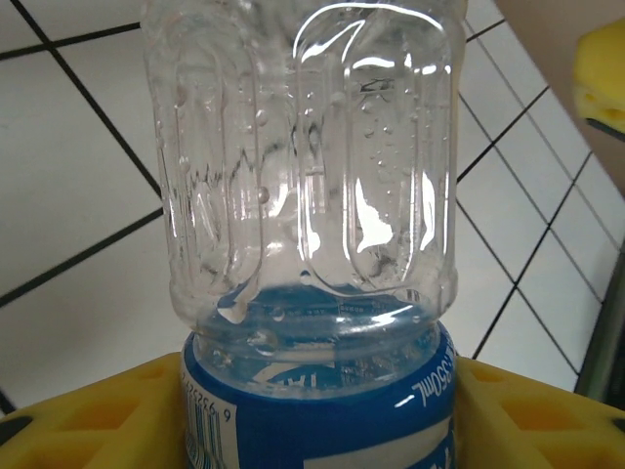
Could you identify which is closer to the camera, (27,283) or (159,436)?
(159,436)

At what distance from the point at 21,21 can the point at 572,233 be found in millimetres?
481

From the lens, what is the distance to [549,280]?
0.354m

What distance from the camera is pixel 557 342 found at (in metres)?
0.332

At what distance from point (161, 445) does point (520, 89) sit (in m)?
0.504

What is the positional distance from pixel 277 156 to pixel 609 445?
80 mm

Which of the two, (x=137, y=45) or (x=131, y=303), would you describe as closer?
(x=131, y=303)

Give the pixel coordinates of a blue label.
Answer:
(322, 411)

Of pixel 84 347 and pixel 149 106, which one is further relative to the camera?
pixel 149 106

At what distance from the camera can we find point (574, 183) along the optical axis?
44.0 cm

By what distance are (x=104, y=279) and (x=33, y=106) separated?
8.9 centimetres

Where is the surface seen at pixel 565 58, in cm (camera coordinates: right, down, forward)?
(34.2, -23.9, 51.2)

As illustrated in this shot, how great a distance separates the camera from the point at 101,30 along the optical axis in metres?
0.209

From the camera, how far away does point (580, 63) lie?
0.126 meters

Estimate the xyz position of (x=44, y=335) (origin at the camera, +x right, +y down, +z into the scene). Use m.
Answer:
(-0.110, 0.041, 0.157)

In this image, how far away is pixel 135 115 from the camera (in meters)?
0.205

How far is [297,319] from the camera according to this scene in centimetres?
5.0

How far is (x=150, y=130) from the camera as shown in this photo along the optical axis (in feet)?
0.678
